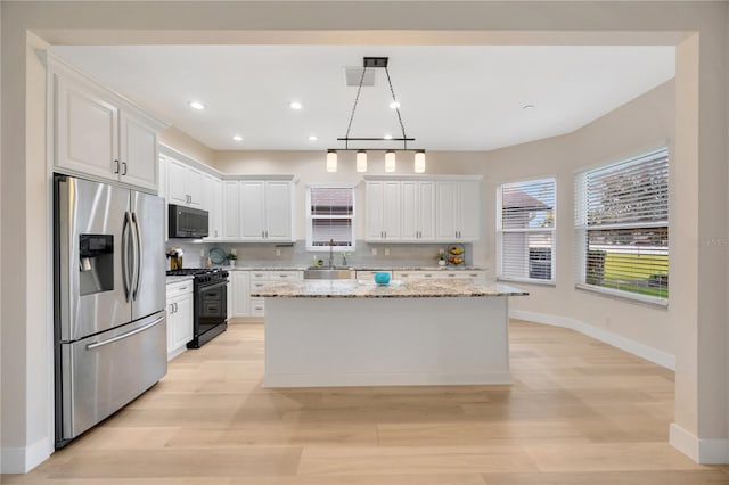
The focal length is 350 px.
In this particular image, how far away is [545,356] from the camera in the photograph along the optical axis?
391cm

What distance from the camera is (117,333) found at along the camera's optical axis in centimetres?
254

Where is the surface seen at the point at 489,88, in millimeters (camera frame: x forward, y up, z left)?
(3605, 1596, -1290)

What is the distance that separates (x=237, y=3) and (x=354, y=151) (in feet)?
13.6

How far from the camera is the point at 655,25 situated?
206cm

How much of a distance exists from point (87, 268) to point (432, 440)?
8.34 ft

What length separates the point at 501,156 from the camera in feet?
19.4

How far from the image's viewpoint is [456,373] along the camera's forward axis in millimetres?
3148

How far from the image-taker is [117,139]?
2602mm

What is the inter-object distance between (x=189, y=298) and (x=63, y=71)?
2767 mm

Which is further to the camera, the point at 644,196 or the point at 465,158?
the point at 465,158

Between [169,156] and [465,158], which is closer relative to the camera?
[169,156]

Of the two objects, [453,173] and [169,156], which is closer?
[169,156]

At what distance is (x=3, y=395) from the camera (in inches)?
78.1

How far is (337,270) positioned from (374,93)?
8.69 ft

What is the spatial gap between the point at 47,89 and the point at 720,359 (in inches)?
170

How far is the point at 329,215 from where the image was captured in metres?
6.27

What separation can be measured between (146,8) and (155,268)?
1909mm

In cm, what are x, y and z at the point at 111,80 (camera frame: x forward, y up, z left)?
(341, 159, 248)

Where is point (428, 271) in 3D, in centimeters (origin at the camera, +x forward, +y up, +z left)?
(564, -47, -104)

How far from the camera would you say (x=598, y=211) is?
458cm

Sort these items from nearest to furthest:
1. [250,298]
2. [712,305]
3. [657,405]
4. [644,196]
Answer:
[712,305] → [657,405] → [644,196] → [250,298]

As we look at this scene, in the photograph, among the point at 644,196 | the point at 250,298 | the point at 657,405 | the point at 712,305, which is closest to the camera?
the point at 712,305
